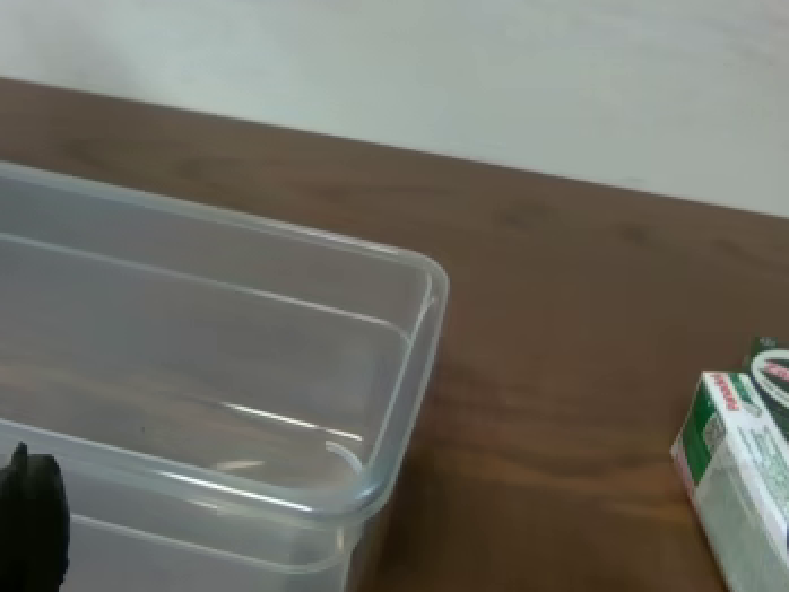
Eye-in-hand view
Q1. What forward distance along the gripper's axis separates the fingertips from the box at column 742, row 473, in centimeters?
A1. 15.1 centimeters

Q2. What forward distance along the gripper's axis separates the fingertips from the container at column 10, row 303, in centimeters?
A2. 22.2 centimeters

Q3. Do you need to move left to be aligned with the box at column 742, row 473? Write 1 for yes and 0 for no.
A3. 0

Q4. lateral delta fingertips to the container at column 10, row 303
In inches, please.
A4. left by 7.6 inches

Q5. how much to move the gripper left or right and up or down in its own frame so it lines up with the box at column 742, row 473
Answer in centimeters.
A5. right by 12.1 centimeters, then down by 12.4 centimeters

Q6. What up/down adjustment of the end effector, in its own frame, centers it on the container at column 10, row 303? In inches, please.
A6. down by 3.5 inches

